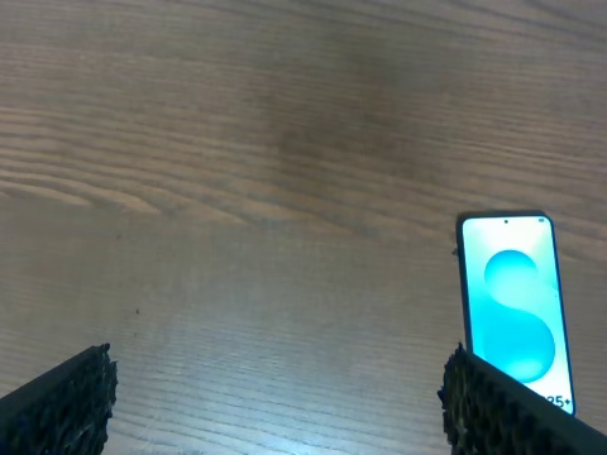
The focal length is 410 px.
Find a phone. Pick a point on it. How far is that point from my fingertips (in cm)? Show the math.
Where the fingertips would meet: at (277, 373), depth ≈ 9.5 cm
Phone: at (507, 239), depth ≈ 32.6 cm
Forward = object depth − fingertip depth = 32.6 − 9.5 = 23.1 cm
Right of the fingertips ≈ 18.2 cm
Down from the fingertips ≈ -2.4 cm
Distance = √(forward² + right² + down²) = √(23.1² + 18.2² + (-2.4)²) = 29.5 cm
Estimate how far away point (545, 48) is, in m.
0.363
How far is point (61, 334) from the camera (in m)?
0.330
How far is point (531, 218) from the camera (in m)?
0.328
